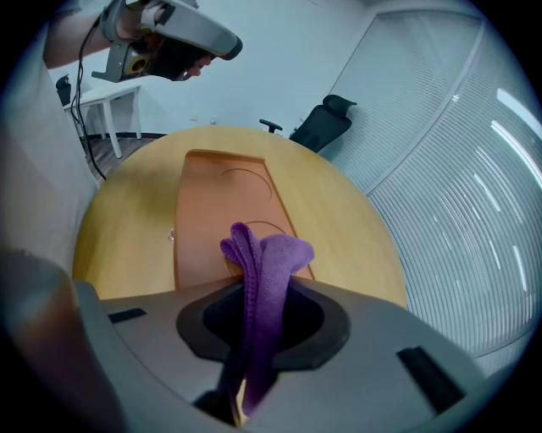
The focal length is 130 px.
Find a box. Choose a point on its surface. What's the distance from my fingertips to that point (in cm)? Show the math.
Where the fingertips would meet: pixel (262, 273), depth ≈ 10.7 cm
Box: pixel (218, 203), depth ≈ 15.7 cm
Ahead = object depth - fingertip depth = 15.7 - 10.7 = 5.0 cm
Right of the fingertips ≈ -6.0 cm
Down from the fingertips ≈ -6.6 cm
Straight-line distance = √(ahead² + right² + down²) = √(5.0² + (-6.0)² + (-6.6)²) = 10.2 cm
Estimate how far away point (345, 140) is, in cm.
91.4
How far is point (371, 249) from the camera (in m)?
0.353
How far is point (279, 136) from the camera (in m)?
0.608
